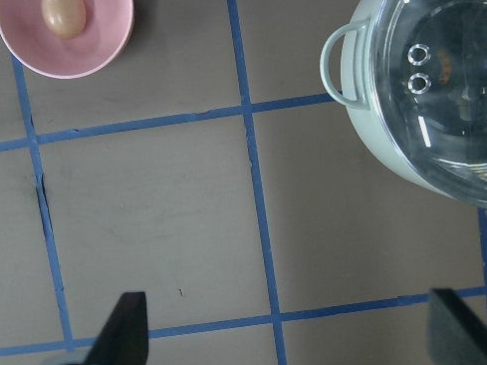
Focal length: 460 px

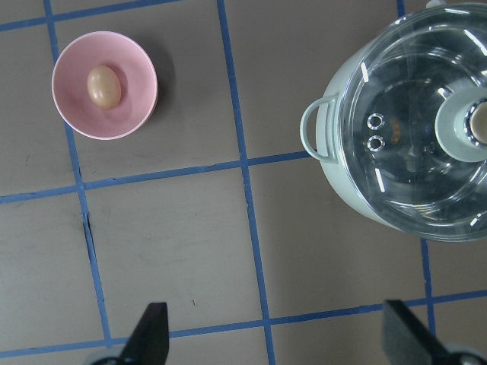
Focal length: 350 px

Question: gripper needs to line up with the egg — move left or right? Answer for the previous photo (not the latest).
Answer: left

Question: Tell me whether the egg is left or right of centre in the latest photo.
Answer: left

